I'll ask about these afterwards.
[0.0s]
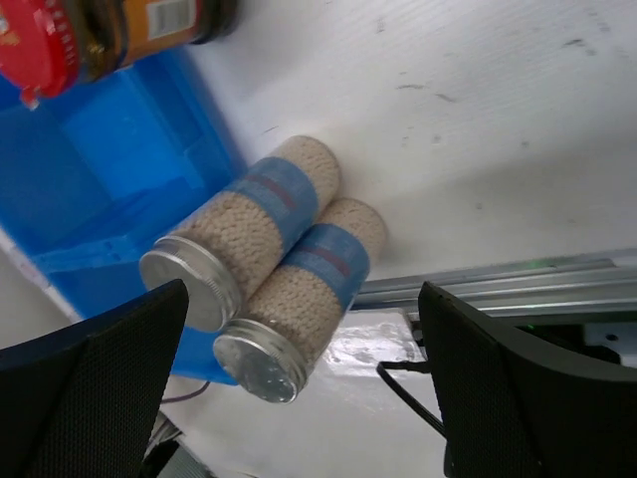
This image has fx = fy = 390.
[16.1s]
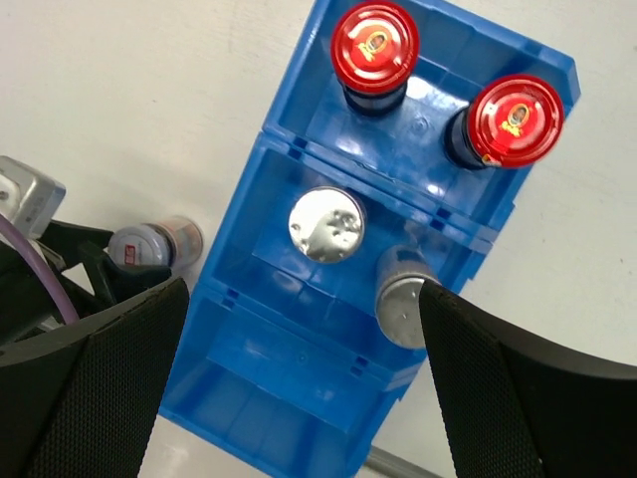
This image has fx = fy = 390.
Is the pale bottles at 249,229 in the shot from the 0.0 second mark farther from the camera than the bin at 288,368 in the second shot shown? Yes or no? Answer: no
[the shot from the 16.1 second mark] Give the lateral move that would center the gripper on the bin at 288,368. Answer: 31 mm to the left
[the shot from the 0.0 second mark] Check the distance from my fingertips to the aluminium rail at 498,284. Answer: 207 mm
